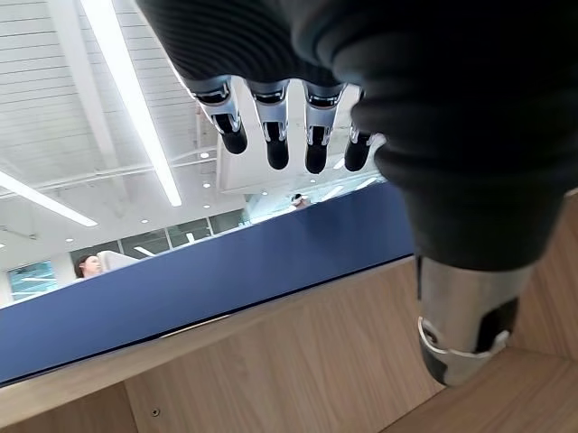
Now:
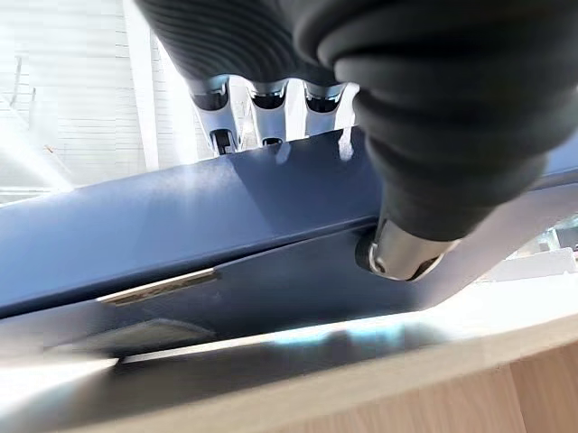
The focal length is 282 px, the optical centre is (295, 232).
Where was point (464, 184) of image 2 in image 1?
on the gripper
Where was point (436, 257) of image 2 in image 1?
on the gripper
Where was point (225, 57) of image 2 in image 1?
on the gripper
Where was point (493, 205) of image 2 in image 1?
on the gripper
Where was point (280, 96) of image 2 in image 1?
on the gripper
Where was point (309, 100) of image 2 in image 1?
on the gripper
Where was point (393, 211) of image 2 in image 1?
on the gripper
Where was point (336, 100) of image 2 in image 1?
on the gripper
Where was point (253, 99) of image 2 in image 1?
on the gripper
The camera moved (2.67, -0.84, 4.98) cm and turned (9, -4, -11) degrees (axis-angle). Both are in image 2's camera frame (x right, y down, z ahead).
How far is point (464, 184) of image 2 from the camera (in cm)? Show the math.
In image 1: it moves with the camera, so can't triangulate
Depth: about 6.2 cm
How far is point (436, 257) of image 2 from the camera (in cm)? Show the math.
In image 1: it moves with the camera, so can't triangulate
Depth: about 8.7 cm
